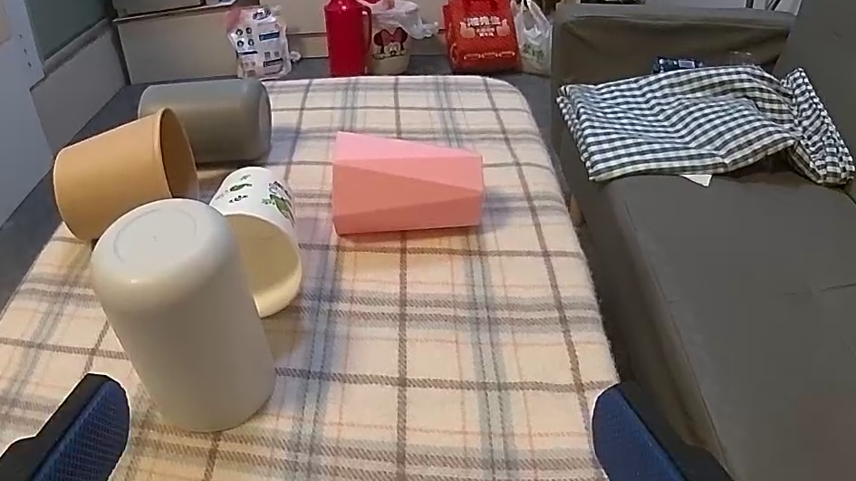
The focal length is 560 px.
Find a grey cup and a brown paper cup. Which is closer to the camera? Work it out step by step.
Grey cup: pixel (208, 119), depth ≈ 43.6 cm
Brown paper cup: pixel (122, 175), depth ≈ 35.3 cm
Depths: 35.3 < 43.6
Answer: brown paper cup
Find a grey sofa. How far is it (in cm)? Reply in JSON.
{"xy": [816, 293], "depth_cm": 54.7}
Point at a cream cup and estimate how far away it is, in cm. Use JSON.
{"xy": [181, 310], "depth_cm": 22.0}
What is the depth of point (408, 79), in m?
0.591
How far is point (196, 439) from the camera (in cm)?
26.4
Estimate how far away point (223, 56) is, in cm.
199.7
